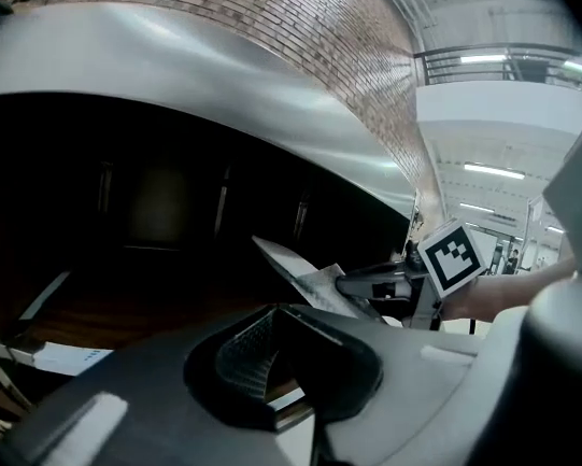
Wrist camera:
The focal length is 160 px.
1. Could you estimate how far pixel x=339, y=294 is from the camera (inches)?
9.4
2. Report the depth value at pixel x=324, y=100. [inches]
4.9
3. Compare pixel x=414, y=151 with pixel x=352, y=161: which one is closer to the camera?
pixel x=352, y=161
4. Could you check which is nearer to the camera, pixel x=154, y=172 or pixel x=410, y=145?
pixel x=154, y=172
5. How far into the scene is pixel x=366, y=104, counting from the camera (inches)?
37.4
